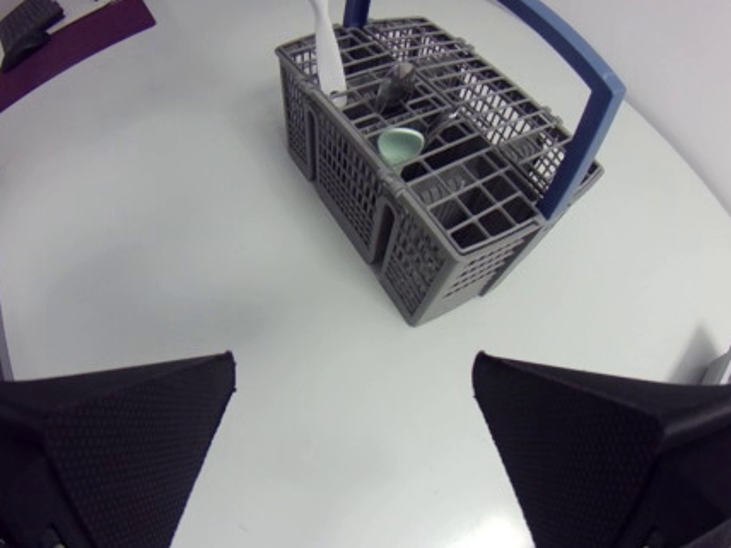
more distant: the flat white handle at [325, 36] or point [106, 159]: Point [106, 159]
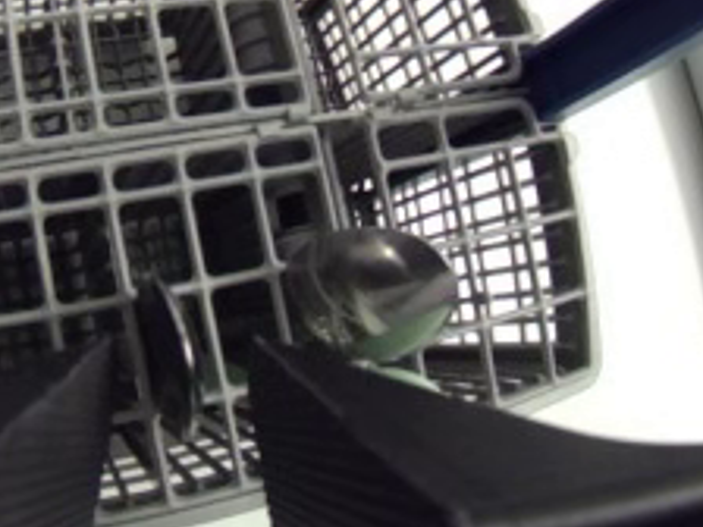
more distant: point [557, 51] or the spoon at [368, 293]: Point [557, 51]
